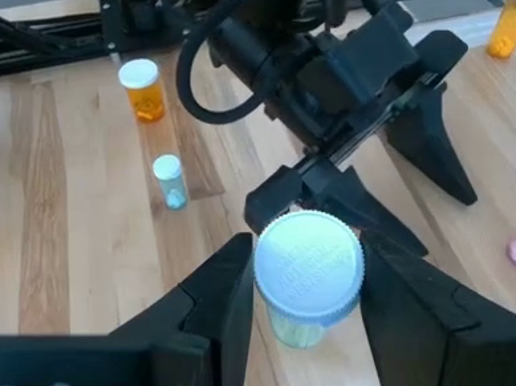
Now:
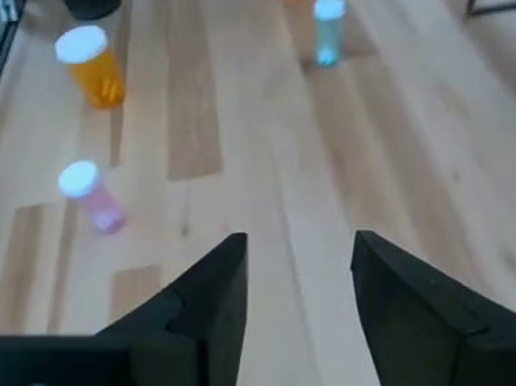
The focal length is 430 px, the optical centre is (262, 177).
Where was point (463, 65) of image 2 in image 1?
hidden
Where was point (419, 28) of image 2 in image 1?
[262, 160]
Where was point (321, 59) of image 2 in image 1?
[170, 201]
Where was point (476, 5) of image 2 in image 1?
hidden
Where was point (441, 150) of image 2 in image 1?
hidden
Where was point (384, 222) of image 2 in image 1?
hidden
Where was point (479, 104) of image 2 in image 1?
hidden
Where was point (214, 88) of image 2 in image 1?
[67, 235]
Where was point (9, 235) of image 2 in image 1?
out of view
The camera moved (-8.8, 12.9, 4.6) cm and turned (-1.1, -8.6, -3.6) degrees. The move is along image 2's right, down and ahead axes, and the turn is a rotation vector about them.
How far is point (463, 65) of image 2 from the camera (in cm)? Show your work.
In image 1: hidden, so can't triangulate
Estimated depth ≈ 40.7 cm
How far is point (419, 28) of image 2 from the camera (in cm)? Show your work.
In image 1: (262, 160)
Lens distortion: small
Corrected for the turn = (262, 160) rotated by (1.1, 8.6, 3.6) degrees = (328, 154)
Disparity in y = 154 − 28 = 126 px
Pixels from centre = 154 − 177 = -23 px
Depth = (focal length × move down − pixels from centre × move ahead) / disparity = (430 × 12.9 − (-23) × 4.6) / 126 = (5547 − (-105.8)) / 126 = 5652.8 / 126 = 44.9 cm
